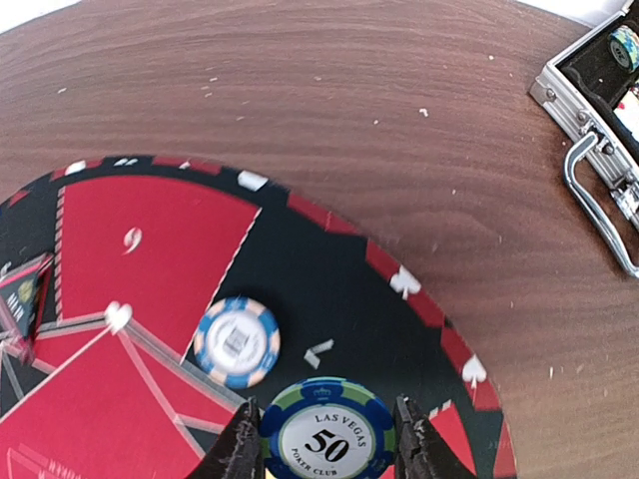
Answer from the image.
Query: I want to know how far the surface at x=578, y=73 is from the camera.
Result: 0.164 m from the camera.
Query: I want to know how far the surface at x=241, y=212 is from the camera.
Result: 0.173 m from the camera.
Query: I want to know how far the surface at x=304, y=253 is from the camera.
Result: 0.167 m from the camera.
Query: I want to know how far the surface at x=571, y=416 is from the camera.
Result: 0.144 m from the camera.
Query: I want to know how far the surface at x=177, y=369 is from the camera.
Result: 0.151 m from the camera.
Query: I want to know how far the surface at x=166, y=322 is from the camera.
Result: 0.157 m from the camera.
